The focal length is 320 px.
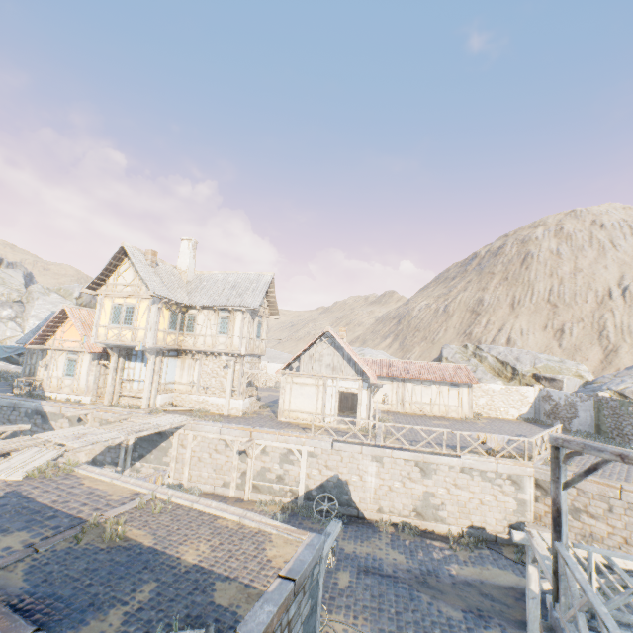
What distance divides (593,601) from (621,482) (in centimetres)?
1283

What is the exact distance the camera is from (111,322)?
19297mm

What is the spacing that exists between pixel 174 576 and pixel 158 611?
810 mm

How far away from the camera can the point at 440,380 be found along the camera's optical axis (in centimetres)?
2634

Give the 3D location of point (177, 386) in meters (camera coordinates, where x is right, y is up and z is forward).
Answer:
(-9.61, -4.82, 21.89)

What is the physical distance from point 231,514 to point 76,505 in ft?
12.7

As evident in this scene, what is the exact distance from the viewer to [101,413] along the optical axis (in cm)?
1839

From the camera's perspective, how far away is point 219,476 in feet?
54.7

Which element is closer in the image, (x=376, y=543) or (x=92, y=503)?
(x=92, y=503)

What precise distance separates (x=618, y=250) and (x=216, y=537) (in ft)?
288

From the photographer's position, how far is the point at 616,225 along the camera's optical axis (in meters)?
71.0

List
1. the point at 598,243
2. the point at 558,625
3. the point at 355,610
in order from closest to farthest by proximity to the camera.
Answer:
the point at 558,625, the point at 355,610, the point at 598,243

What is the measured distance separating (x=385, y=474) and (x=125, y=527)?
458 inches

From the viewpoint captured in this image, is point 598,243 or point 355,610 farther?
point 598,243

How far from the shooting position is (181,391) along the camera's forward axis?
21750 millimetres

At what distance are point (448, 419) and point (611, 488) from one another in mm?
13317

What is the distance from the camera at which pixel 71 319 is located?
20.9 m

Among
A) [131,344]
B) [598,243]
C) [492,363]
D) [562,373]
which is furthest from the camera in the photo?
[598,243]

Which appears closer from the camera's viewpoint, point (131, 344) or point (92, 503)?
point (92, 503)

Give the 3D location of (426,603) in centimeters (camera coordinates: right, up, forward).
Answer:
(347, -904, 995)

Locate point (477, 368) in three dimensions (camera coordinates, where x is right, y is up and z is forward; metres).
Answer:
(17.23, -5.57, 33.94)

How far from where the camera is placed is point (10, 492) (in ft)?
27.2

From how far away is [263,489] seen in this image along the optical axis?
16172mm
